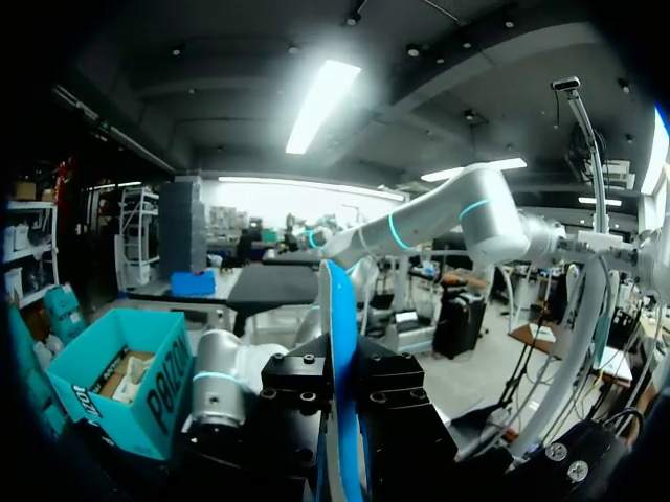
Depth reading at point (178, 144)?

3.17 metres

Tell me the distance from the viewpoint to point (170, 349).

0.37 metres

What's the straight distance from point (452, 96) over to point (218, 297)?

3.40 metres

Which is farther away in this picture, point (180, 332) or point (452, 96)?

point (452, 96)

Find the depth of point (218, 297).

1.15 metres

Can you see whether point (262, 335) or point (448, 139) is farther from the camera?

point (448, 139)

